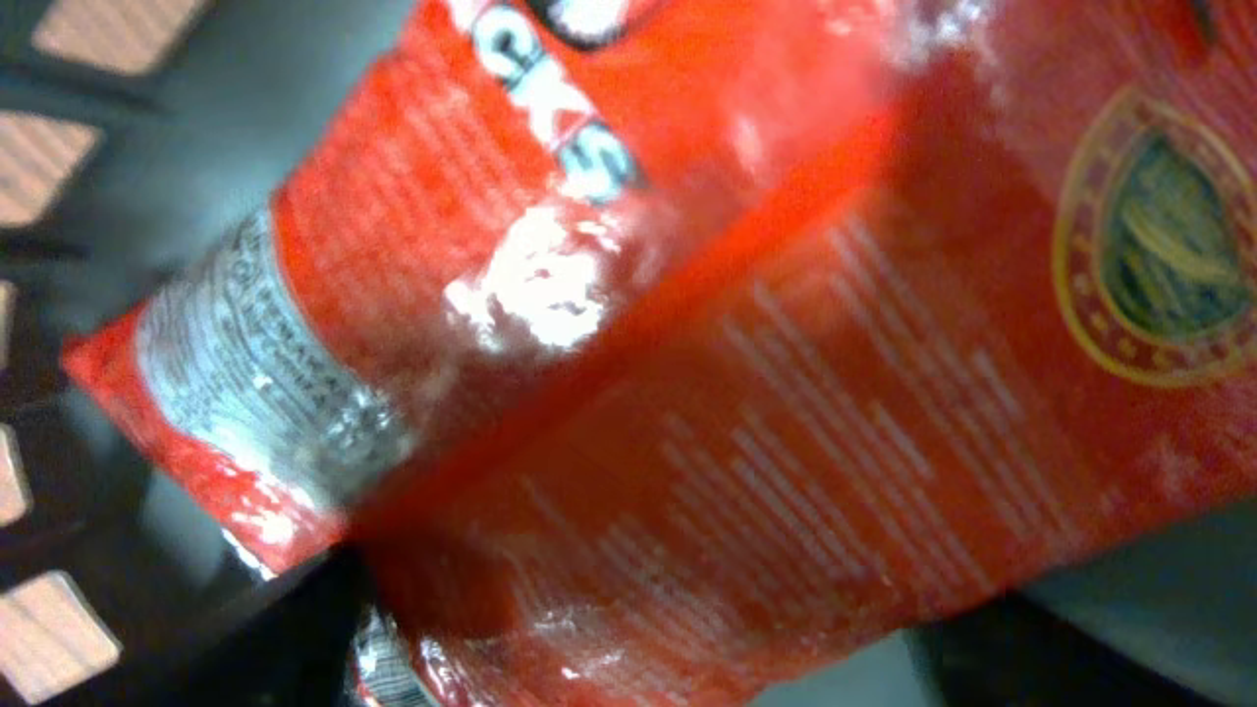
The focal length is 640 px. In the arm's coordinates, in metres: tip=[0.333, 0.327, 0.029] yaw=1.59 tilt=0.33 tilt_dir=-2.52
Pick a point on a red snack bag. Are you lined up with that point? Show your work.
Red snack bag: pixel (918, 395)
Where the gripper would land: (627, 579)
Error right in the picture: about 0.034 m
Error up in the picture: about 0.034 m
Picture right, in the arm's axes = (cos(yaw), sin(yaw)) = (cos(1.59), sin(1.59)) = (-0.019, 1.000)
Picture up, in the arm's axes = (-sin(yaw), cos(yaw)) = (-1.000, -0.019)
Move = error right * picture right + error up * picture up = 0.034 * (-0.019, 1.000) + 0.034 * (-1.000, -0.019) = (-0.035, 0.033) m
Target = tip + move = (0.333, 0.327) + (-0.035, 0.033) = (0.298, 0.360) m
Distance to move = sqrt((-0.035)^2 + 0.033^2) = 0.048 m
Lined up (within 0.02 m)? 0.048 >= 0.02, so no
